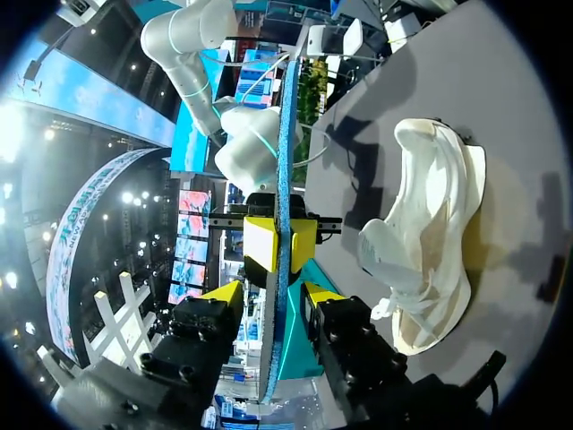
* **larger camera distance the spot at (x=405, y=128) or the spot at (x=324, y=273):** the spot at (x=324, y=273)
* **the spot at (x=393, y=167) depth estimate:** 0.31 meters
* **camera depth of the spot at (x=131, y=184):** 3.96 meters
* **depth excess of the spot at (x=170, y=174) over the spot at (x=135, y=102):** 2.70 meters
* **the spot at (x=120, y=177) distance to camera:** 3.50 meters
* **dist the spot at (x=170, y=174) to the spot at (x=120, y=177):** 2.39 meters
